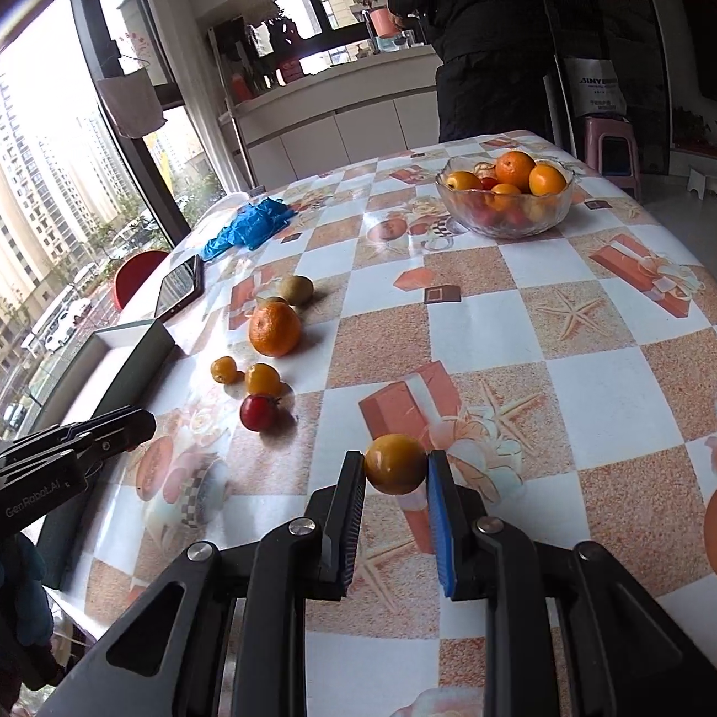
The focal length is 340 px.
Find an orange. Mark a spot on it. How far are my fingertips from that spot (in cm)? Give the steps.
Where the fingertips would meet: at (396, 470), depth ≈ 12.9 cm
Orange: at (274, 327), depth ≈ 21.3 cm
Forward = object depth − fingertip depth = 21.3 − 12.9 = 8.4 cm
Right of the fingertips ≈ -8.0 cm
Down from the fingertips ≈ -6.9 cm
Total distance = √(forward² + right² + down²) = √(8.4² + (-8.0)² + (-6.9)²) = 13.5 cm
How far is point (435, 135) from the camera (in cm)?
129.2
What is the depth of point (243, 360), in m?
0.244
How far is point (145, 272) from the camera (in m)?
0.874
